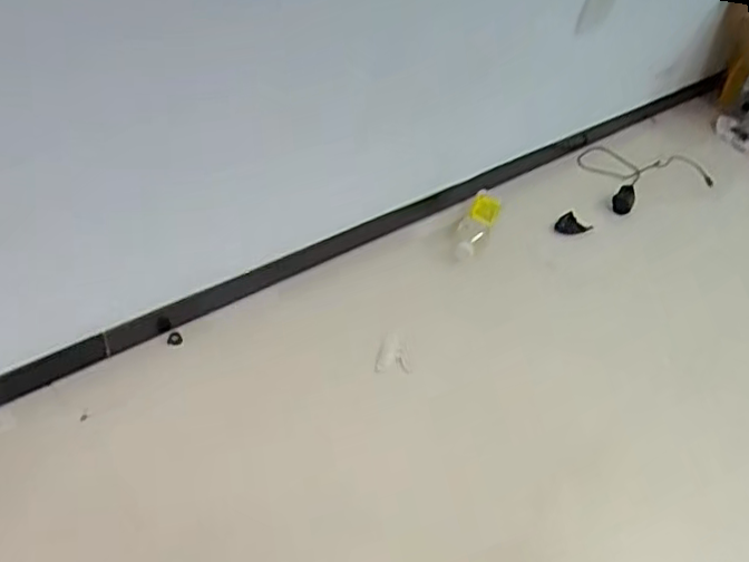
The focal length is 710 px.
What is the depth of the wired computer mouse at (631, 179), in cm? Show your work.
Endpoints: (577, 165), (714, 181)
True size ≈ 29.9 cm
Size in pixels = sqrt((714 - 577)^2 + (181 - 165)^2) = 138 px
Depth = focal length * true size / size in pixels = 710 * 29.9 / 138 = 153.8 cm
